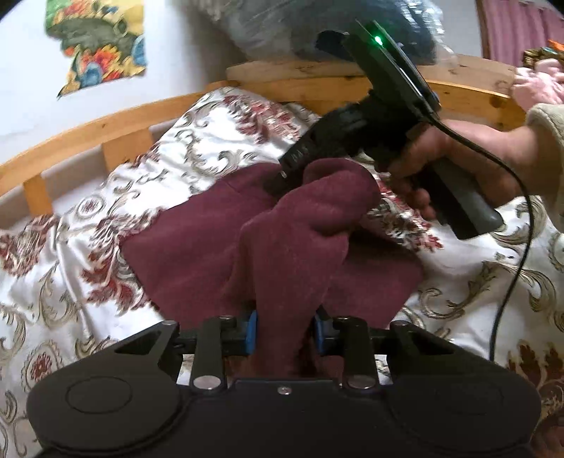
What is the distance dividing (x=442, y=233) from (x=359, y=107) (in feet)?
0.645

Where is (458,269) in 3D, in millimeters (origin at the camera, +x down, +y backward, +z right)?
(27, -228, 178)

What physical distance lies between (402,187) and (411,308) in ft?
0.347

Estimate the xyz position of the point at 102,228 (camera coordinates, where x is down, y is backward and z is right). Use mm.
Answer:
(-20, -304, -255)

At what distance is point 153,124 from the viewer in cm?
48.7

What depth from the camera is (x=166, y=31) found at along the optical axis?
465mm

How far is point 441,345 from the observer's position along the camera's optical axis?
73 millimetres

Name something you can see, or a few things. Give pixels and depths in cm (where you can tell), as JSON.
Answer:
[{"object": "black cable", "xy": [523, 257]}, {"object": "maroon fleece garment", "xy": [211, 254]}, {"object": "wooden bed rail", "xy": [105, 123], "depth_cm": 39.5}, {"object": "floral bedspread", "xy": [88, 246], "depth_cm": 27.7}]

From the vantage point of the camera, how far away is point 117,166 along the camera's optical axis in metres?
0.451

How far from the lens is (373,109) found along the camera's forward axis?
157 millimetres

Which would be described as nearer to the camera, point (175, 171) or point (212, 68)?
point (175, 171)

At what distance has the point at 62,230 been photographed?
11.99 inches

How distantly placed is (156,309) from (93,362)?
0.200m

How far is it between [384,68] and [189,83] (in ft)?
2.111

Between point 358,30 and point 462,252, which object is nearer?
point 358,30

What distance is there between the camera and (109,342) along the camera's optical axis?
201 millimetres

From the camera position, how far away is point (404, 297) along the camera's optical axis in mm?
212

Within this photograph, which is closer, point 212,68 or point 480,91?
point 480,91
